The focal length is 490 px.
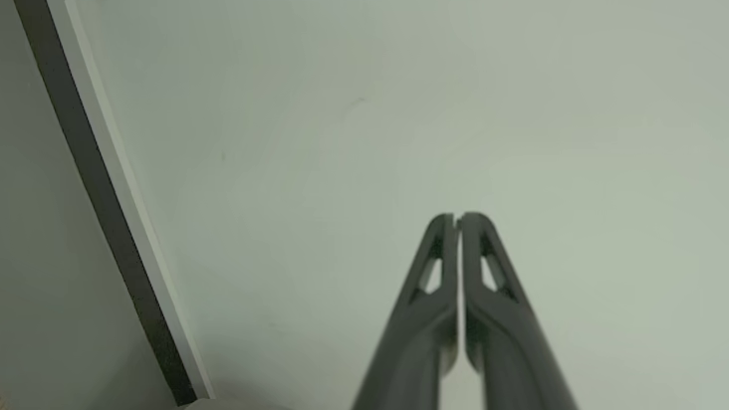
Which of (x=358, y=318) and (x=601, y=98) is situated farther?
(x=358, y=318)

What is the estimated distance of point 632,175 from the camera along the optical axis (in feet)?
1.871

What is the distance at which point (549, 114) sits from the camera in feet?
1.817

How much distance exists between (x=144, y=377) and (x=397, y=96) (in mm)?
625

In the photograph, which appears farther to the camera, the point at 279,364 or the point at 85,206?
the point at 279,364

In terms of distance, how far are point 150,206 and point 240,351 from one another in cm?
28.2

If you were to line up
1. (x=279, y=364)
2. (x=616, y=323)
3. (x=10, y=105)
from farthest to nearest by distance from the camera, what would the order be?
1. (x=279, y=364)
2. (x=616, y=323)
3. (x=10, y=105)

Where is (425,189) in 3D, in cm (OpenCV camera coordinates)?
(8.1, -2.1, 63.4)

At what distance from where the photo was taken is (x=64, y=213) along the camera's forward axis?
68.5 centimetres

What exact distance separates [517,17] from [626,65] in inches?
5.46

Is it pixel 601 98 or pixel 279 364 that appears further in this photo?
pixel 279 364

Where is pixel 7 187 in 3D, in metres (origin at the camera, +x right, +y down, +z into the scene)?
(-0.397, -0.020, 0.605)

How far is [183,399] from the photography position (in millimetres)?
917

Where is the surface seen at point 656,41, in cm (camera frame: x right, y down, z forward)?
(32.4, -18.4, 48.9)

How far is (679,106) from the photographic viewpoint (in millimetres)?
518

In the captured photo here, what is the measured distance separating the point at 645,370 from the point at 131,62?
85.2 centimetres

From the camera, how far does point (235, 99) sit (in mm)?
620

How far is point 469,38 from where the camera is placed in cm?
52.9

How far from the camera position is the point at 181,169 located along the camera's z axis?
68.5cm

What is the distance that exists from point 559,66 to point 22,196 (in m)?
0.641

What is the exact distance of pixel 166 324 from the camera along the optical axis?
828 millimetres

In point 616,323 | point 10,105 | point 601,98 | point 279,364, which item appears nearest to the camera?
point 601,98

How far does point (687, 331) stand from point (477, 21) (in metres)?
0.561
